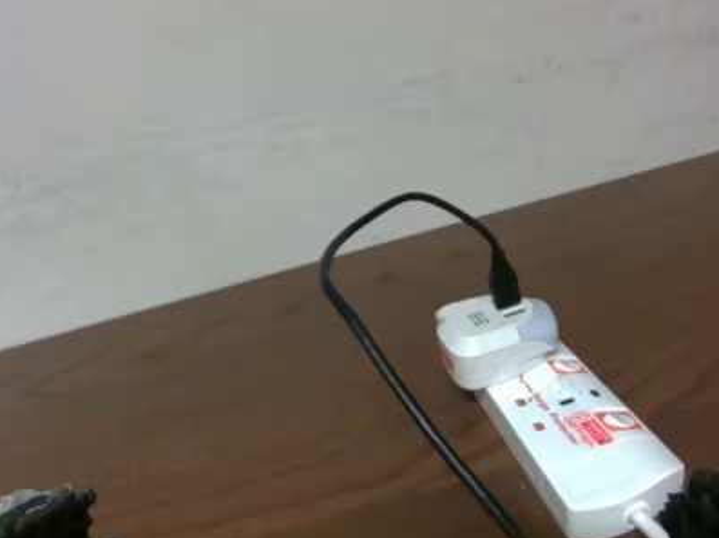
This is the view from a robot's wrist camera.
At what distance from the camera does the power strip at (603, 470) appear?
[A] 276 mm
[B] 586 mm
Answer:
[A]
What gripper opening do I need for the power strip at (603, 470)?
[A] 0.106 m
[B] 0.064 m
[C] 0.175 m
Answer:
[B]
